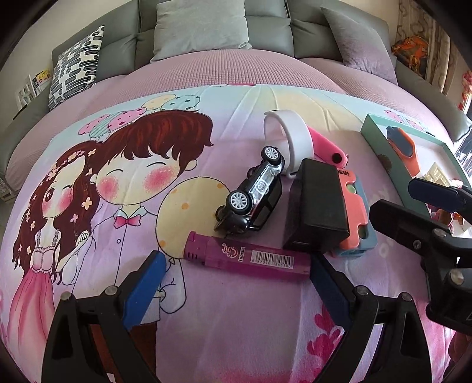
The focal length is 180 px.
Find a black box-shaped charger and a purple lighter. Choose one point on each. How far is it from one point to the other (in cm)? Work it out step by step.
Black box-shaped charger: at (317, 203), depth ~ 8.9 cm
Purple lighter: at (248, 258), depth ~ 10.3 cm
Gap across the image ~ 4.8 cm
Depth gap = 10.3 - 8.9 = 1.4 cm
Distance = sqrt(gap across the image**2 + depth gap**2) = sqrt(4.8**2 + 1.4**2) = 5.0 cm
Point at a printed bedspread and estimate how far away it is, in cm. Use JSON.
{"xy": [88, 165], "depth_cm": 15.5}
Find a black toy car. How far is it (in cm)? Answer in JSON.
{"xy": [254, 194], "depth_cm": 10.5}
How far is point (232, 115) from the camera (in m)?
0.193
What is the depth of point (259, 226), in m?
0.105
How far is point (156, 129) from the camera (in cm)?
18.2
